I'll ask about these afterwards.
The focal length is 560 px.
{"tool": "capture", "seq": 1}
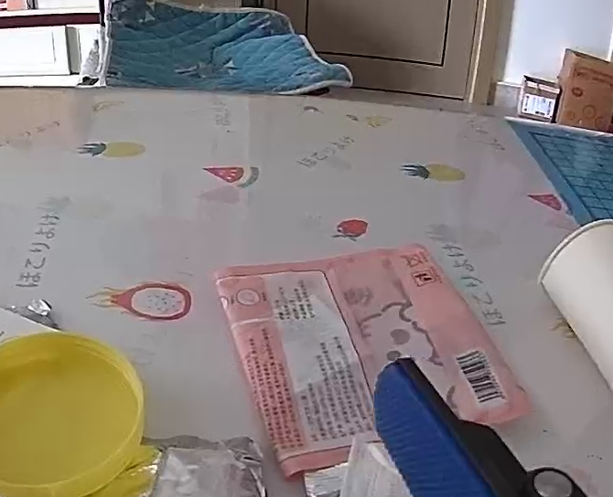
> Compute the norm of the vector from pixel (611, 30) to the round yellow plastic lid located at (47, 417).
roughly 2.46 metres
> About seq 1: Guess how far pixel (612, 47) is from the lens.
Depth: 2.03 metres.
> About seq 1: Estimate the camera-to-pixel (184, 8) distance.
Looks like 1.14 metres.
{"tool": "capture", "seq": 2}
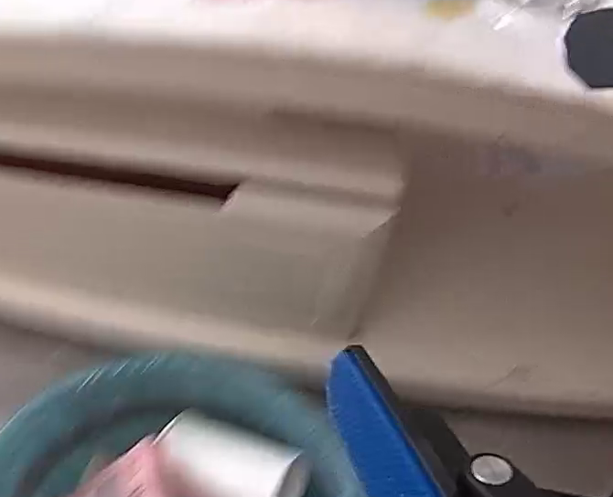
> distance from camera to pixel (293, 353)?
Close to 0.53 metres.
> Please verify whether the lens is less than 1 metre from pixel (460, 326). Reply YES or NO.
YES.
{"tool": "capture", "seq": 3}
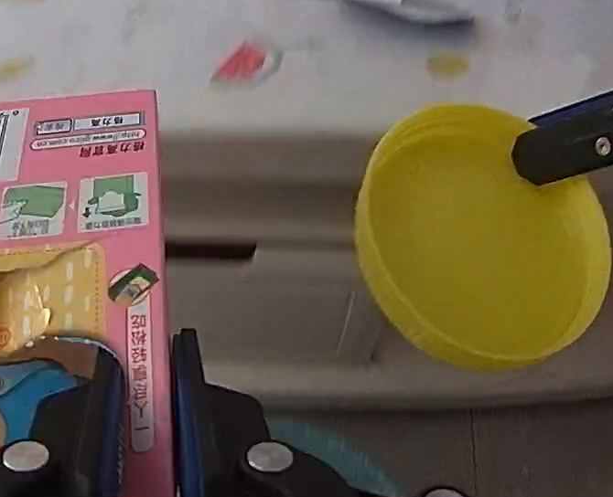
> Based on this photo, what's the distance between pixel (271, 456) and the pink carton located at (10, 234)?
approx 0.08 metres
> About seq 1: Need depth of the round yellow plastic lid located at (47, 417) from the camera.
Estimated at 0.22 metres.
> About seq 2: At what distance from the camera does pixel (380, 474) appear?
It's about 0.09 metres away.
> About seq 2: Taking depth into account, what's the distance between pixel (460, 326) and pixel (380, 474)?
Roughly 0.51 metres.
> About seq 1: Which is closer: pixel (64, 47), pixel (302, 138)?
Pixel (302, 138).
